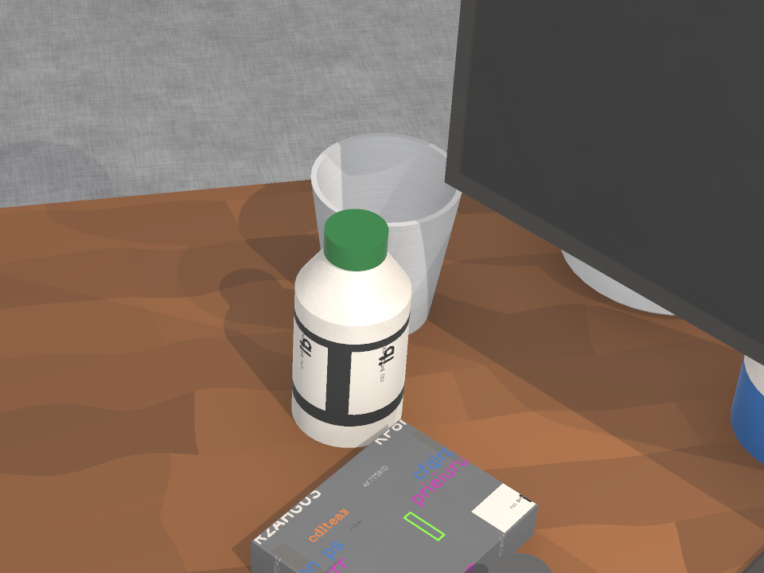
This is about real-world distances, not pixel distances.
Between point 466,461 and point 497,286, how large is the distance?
15.8 cm

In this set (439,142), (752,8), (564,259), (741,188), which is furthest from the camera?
(439,142)

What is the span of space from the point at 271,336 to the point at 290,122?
1424 millimetres

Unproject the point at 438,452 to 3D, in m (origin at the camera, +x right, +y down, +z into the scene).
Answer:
(0.027, 0.079, 0.903)

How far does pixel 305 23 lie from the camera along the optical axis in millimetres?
2570

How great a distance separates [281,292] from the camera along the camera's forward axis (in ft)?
3.343

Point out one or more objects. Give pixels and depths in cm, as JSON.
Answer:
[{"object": "box", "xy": [399, 515], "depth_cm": 87.2}]

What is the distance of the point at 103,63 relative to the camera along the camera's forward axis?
2474mm

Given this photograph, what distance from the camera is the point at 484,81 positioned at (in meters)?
0.832

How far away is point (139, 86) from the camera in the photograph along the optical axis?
2439 mm

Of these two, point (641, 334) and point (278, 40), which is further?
point (278, 40)

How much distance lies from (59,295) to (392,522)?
248 millimetres

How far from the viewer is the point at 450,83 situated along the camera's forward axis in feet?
8.132

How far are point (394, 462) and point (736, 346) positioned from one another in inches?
7.13

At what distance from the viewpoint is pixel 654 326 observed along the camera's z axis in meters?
1.013

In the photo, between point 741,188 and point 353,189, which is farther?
point 353,189

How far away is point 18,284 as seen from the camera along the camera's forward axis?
1.013m

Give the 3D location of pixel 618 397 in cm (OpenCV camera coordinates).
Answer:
(12.1, 5.7, 97.1)
